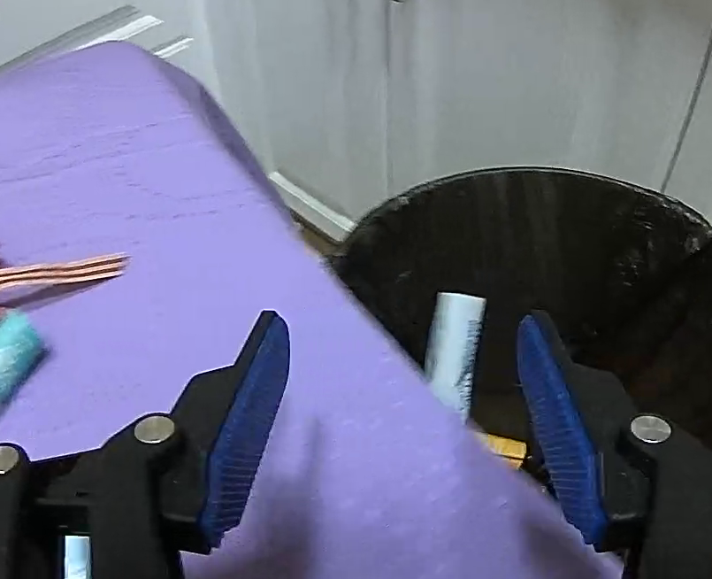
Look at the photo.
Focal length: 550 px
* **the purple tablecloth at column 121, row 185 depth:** 23.9 cm.
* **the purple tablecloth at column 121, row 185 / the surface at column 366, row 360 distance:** 14.7 cm.
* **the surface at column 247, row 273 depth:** 20.4 cm.
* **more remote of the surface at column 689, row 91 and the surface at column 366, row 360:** The surface at column 689, row 91.
